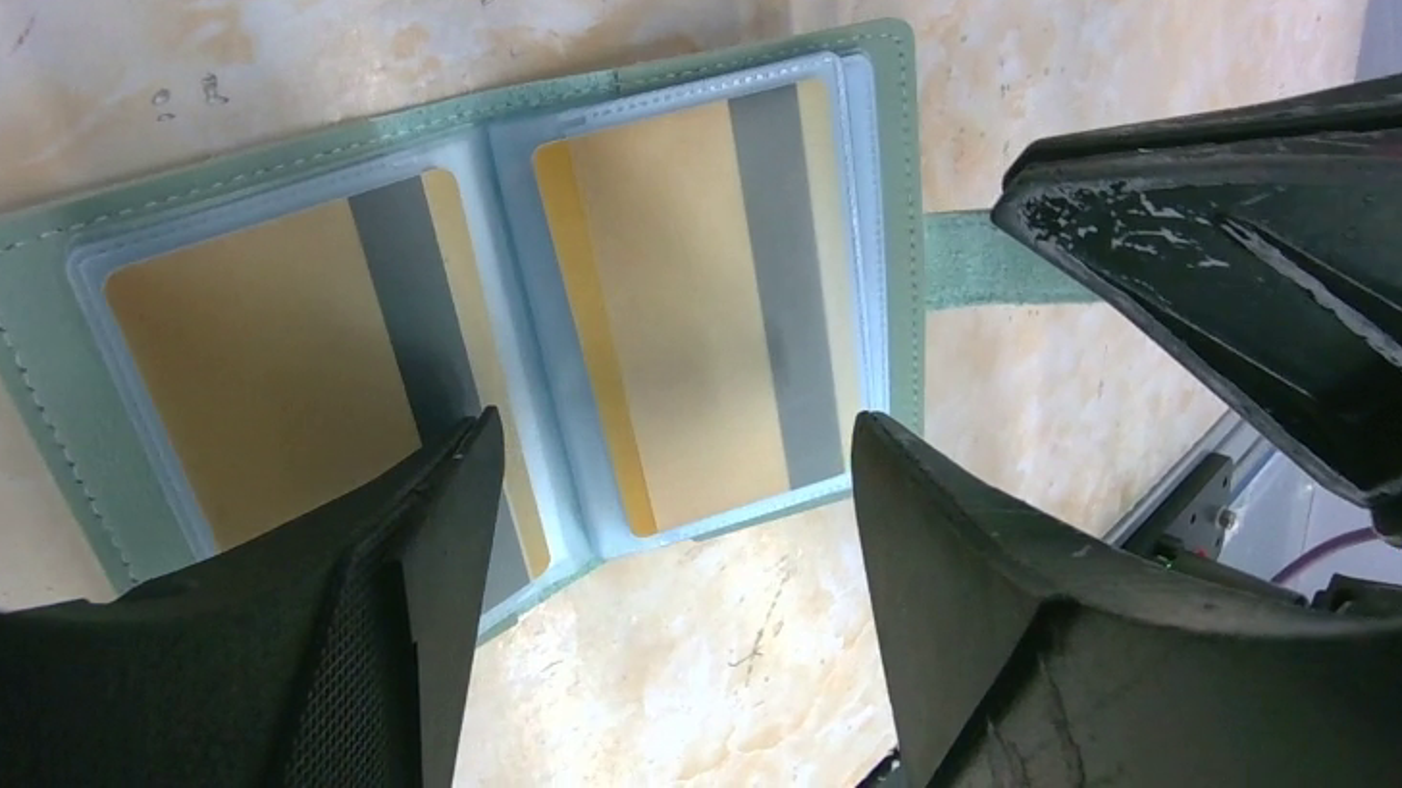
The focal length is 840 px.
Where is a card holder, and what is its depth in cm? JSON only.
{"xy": [601, 253], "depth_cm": 14.5}
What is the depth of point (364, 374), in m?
0.134
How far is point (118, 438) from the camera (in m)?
0.119
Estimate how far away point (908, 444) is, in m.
0.125
